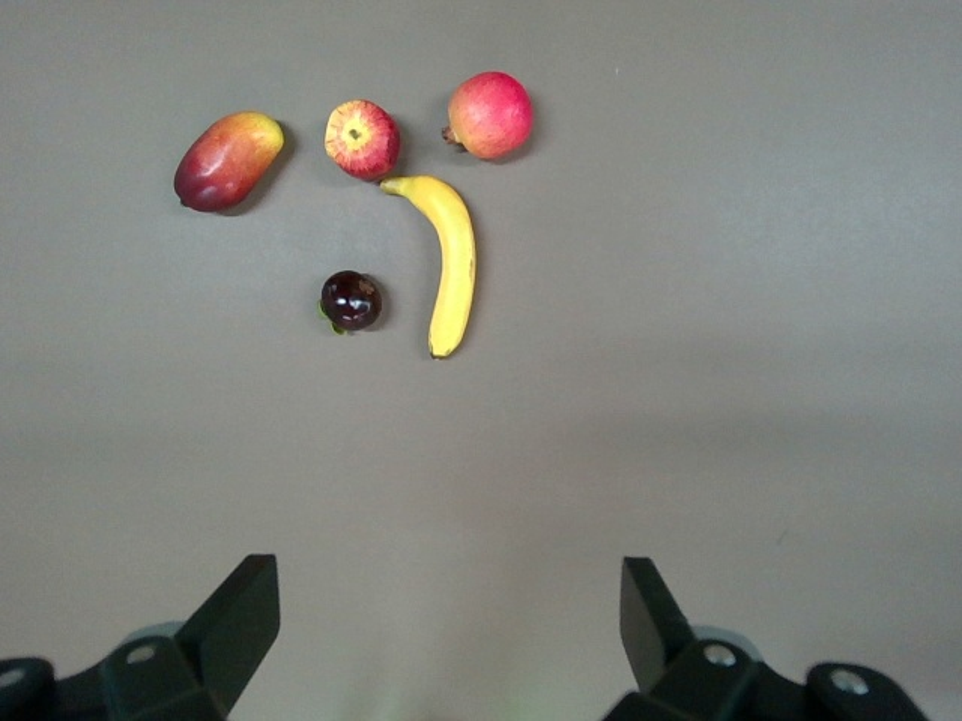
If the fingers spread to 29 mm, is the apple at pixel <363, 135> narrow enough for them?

No.

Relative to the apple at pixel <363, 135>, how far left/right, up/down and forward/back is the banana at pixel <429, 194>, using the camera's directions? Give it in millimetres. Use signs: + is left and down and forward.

(-57, +43, +37)

